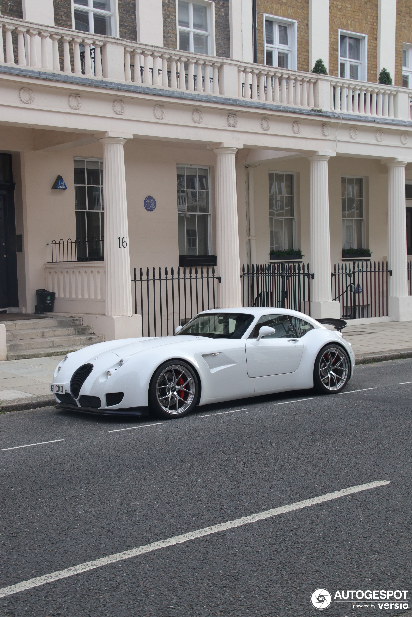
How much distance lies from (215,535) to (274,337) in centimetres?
458

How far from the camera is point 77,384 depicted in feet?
23.8

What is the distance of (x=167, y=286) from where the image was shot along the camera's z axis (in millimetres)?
13602

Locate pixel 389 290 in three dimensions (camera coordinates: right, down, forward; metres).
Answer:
(5.23, -0.51, 18.22)

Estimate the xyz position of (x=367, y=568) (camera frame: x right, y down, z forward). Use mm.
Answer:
(859, 1383, 3393)

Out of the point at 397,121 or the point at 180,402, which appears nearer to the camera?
the point at 180,402

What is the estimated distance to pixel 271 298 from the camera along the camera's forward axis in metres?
16.2

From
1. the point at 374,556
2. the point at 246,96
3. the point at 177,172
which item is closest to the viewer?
the point at 374,556

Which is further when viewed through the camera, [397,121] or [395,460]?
[397,121]

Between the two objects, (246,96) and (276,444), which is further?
(246,96)

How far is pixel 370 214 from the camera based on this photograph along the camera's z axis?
21141 millimetres

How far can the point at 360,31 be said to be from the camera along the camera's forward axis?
1923 centimetres

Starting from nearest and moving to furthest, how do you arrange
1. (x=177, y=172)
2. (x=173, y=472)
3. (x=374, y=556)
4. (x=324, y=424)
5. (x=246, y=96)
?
(x=374, y=556), (x=173, y=472), (x=324, y=424), (x=246, y=96), (x=177, y=172)

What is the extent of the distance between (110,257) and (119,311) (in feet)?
3.60

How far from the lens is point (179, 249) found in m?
17.3

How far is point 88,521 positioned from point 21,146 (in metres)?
11.8

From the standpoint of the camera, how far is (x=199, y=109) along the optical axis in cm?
1379

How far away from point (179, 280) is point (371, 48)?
10615 mm

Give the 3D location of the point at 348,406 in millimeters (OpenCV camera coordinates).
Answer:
(1726, 1190, 7746)

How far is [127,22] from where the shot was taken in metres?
14.9

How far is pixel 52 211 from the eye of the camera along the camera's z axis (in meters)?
14.6

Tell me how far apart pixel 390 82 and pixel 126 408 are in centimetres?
1506

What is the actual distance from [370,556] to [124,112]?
35.9ft
